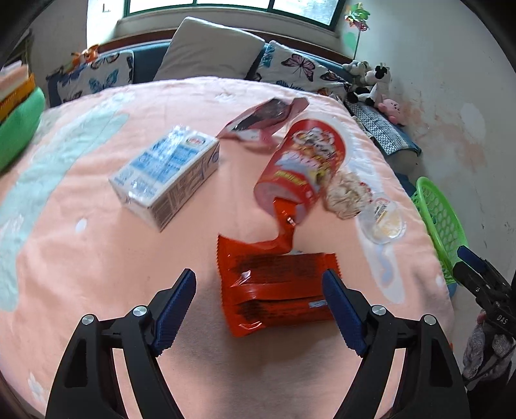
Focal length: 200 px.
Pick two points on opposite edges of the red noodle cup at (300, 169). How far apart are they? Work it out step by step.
Actual size ≈ 5.8 cm
Edges: (274, 153), (325, 185)
Apparent size = √((325 − 274)² + (185 − 153)²) = 60 px
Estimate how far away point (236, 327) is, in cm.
12.5
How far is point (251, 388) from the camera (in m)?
0.112
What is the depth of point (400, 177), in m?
0.891
